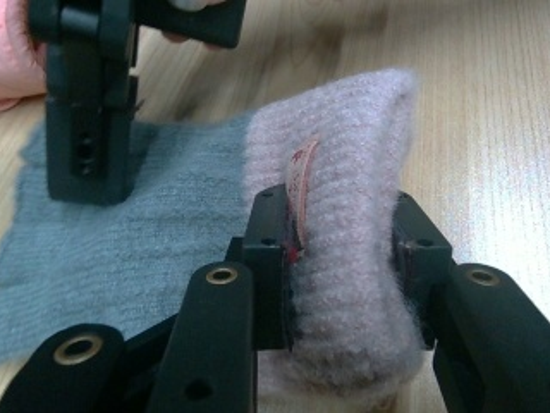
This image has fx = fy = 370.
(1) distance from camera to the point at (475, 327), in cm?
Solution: About 5.8 cm from the camera.
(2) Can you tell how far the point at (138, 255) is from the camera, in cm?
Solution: I'd estimate 12.4 cm.
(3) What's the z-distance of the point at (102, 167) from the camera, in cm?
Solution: 13.6 cm, roughly.
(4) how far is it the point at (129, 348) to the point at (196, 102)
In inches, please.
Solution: Close to 5.4 in.
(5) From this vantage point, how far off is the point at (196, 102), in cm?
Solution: Maybe 18.1 cm.
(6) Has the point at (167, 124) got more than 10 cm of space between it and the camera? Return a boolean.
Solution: True
